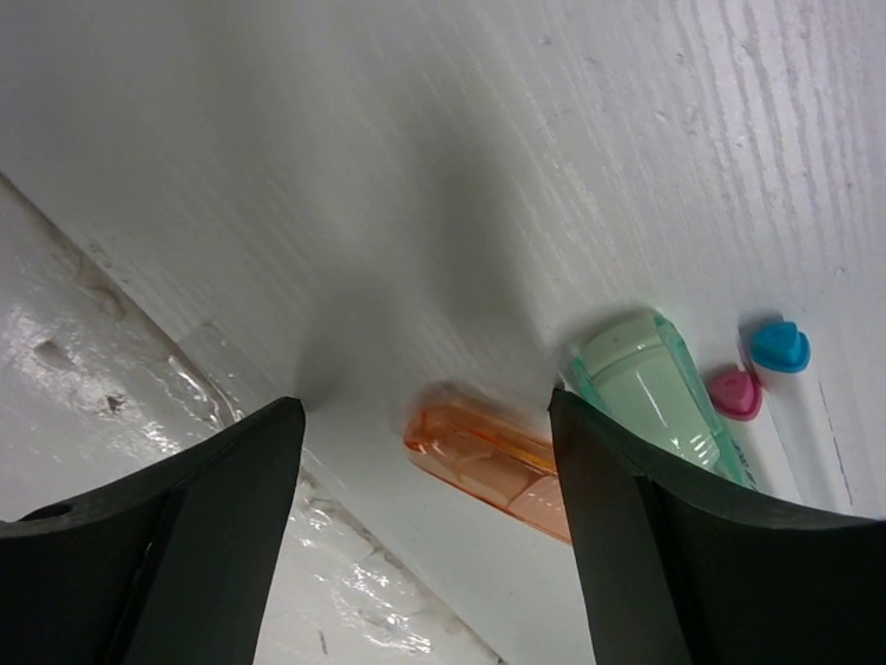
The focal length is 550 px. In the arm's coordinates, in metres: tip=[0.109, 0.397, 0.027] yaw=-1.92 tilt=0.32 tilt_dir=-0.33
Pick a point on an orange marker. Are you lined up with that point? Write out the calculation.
Orange marker: at (485, 464)
Spot straight below the gripper: (426, 406)
Gap right in the image ≈ 0.016 m
Gap up in the image ≈ -0.014 m
Image right, in the arm's axes = (cos(yaw), sin(yaw)) = (cos(-1.92), sin(-1.92)) = (-0.342, -0.940)
Image up, in the arm's axes = (-sin(yaw), cos(yaw)) = (0.940, -0.342)
Move = gap right × image right + gap up × image up = 0.016 × (-0.342, -0.940) + (-0.014) × (0.940, -0.342) = (-0.019, -0.010) m
New position = tip + move = (0.109, 0.397) + (-0.019, -0.010) = (0.090, 0.387) m
Distance to move = √((-0.019)² + (-0.010)²) = 0.021 m
Lined up (within 0.02 m)? 0.021 ≥ 0.02, so no
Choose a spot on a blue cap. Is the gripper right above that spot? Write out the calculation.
Blue cap: at (778, 348)
Spot straight below the gripper: (426, 406)
Gap right in the image ≈ 0.087 m
Gap up in the image ≈ 0.022 m
Image right, in the arm's axes = (cos(yaw), sin(yaw)) = (cos(-1.92), sin(-1.92)) = (-0.342, -0.940)
Image up, in the arm's axes = (-sin(yaw), cos(yaw)) = (0.940, -0.342)
Move = gap right × image right + gap up × image up = 0.087 × (-0.342, -0.940) + 0.022 × (0.940, -0.342) = (-0.009, -0.089) m
New position = tip + move = (0.109, 0.397) + (-0.009, -0.089) = (0.100, 0.308) m
Distance to move = √((-0.009)² + (-0.089)²) = 0.089 m
Lined up (within 0.02 m)? 0.089 ≥ 0.02, so no
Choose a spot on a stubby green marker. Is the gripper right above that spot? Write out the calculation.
Stubby green marker: at (649, 378)
Spot straight below the gripper: (426, 406)
Gap right in the image ≈ 0.055 m
Gap up in the image ≈ 0.016 m
Image right, in the arm's axes = (cos(yaw), sin(yaw)) = (cos(-1.92), sin(-1.92)) = (-0.342, -0.940)
Image up, in the arm's axes = (-sin(yaw), cos(yaw)) = (0.940, -0.342)
Move = gap right × image right + gap up × image up = 0.055 × (-0.342, -0.940) + 0.016 × (0.940, -0.342) = (-0.004, -0.057) m
New position = tip + move = (0.109, 0.397) + (-0.004, -0.057) = (0.105, 0.340) m
Distance to move = √((-0.004)² + (-0.057)²) = 0.057 m
Lined up (within 0.02 m)? 0.057 ≥ 0.02, so no
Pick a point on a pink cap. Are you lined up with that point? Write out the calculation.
Pink cap: at (734, 395)
Spot straight below the gripper: (426, 406)
Gap right in the image ≈ 0.080 m
Gap up in the image ≈ 0.007 m
Image right, in the arm's axes = (cos(yaw), sin(yaw)) = (cos(-1.92), sin(-1.92)) = (-0.342, -0.940)
Image up, in the arm's axes = (-sin(yaw), cos(yaw)) = (0.940, -0.342)
Move = gap right × image right + gap up × image up = 0.080 × (-0.342, -0.940) + 0.007 × (0.940, -0.342) = (-0.021, -0.078) m
New position = tip + move = (0.109, 0.397) + (-0.021, -0.078) = (0.088, 0.319) m
Distance to move = √((-0.021)² + (-0.078)²) = 0.081 m
Lined up (within 0.02 m)? 0.081 ≥ 0.02, so no
